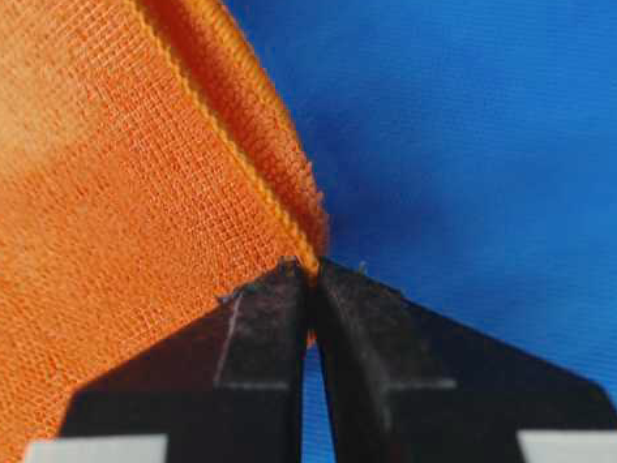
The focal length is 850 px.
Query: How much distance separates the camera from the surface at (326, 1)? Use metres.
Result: roughly 0.204 m
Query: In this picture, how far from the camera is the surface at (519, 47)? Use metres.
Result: roughly 0.196 m
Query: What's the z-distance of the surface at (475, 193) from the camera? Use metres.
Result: roughly 0.193 m
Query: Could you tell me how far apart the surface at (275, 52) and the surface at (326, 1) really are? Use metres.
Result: roughly 0.017 m
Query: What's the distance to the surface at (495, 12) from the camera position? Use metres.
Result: roughly 0.198 m
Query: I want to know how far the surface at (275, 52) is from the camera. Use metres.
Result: roughly 0.203 m
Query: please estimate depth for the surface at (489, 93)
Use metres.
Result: roughly 0.195 m
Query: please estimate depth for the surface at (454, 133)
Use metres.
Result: roughly 0.195 m
